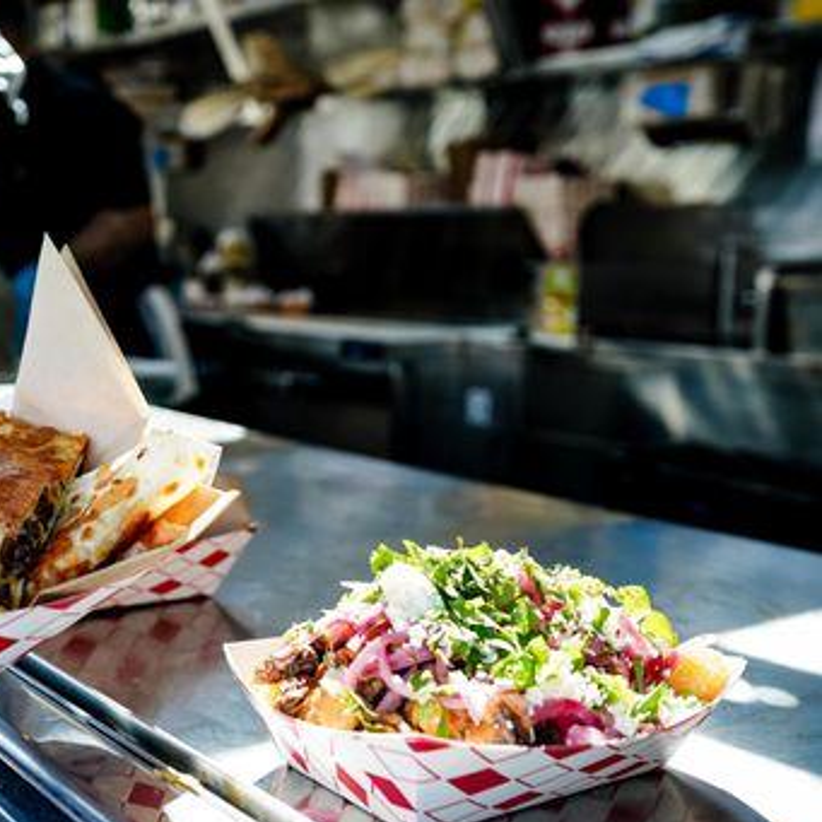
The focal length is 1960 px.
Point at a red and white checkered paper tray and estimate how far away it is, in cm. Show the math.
Location: (444, 765)
Edge pixels: (276, 741), (661, 765)
Size in pixels = √((661 − 276)² + (765 − 741)²) = 386 px
Physical size ≈ 14.5 cm
Depth = focal length × physical size ÷ size in pixels = 1960 × 14.5 ÷ 386 = 73.6 cm
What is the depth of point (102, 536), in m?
0.809
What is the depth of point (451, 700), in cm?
74.1
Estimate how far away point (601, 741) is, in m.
0.739
